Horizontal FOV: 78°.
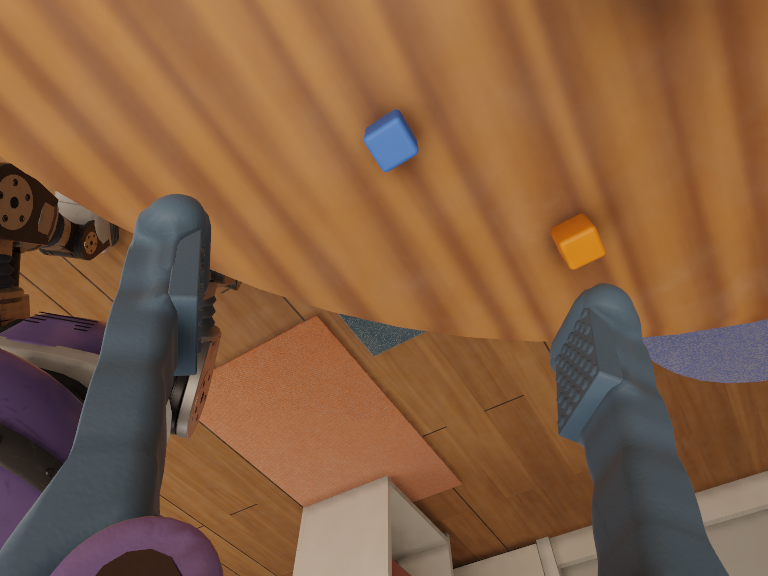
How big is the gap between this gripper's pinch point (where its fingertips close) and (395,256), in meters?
0.193

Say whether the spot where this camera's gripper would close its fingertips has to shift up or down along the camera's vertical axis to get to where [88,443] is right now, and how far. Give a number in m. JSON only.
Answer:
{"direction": "down", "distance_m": 0.023}

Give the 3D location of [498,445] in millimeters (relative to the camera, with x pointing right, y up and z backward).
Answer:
(374, -514, -1552)

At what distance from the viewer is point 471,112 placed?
276mm

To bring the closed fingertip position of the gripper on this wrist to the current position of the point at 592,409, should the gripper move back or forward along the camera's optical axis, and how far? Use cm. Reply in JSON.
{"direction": "back", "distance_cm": 2.8}

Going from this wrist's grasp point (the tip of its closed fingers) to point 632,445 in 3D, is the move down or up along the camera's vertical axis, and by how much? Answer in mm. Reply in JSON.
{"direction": "down", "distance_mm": 32}

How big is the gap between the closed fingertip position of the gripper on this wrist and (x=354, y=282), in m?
0.204

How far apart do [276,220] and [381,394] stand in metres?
1.158

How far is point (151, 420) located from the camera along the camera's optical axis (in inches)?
2.79

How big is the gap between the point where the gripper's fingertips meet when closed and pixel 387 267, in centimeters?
19.7

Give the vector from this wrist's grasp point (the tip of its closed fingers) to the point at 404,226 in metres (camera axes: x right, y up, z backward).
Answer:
(0.011, 0.039, -0.179)

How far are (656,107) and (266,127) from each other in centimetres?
22.7

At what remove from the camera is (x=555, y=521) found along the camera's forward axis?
5.847 feet

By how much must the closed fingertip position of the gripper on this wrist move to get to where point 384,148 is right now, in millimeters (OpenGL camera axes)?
(-3, 76, -128)

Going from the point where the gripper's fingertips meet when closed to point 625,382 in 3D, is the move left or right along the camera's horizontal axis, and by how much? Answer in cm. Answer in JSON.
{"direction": "right", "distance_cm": 4.9}

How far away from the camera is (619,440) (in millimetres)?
95

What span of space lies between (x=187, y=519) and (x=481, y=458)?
1120 mm

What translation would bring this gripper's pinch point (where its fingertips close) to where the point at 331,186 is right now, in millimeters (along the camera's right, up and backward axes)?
(-36, 63, -165)

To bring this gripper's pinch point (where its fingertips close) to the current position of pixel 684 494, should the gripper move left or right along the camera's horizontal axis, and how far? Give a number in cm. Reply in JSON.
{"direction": "right", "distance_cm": 4.8}

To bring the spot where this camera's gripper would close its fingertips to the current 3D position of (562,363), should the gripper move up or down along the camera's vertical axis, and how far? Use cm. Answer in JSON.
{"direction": "down", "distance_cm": 2.2}
